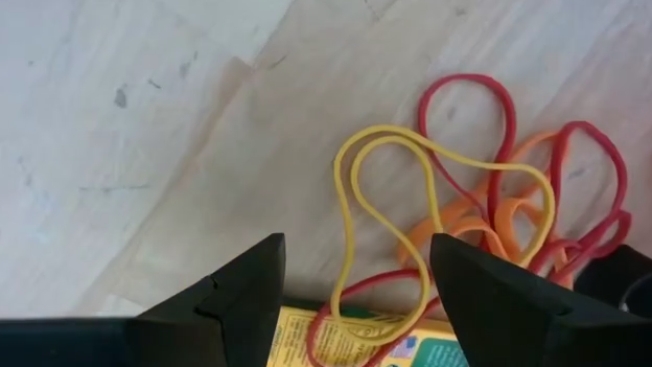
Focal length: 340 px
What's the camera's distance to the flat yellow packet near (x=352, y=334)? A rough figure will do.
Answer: 12 cm
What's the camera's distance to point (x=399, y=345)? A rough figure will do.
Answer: 13 cm
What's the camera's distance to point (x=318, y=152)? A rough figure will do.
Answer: 11 cm
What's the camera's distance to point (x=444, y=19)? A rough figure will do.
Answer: 11 cm
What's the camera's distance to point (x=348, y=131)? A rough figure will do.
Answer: 11 cm
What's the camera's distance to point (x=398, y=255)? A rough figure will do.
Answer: 13 cm
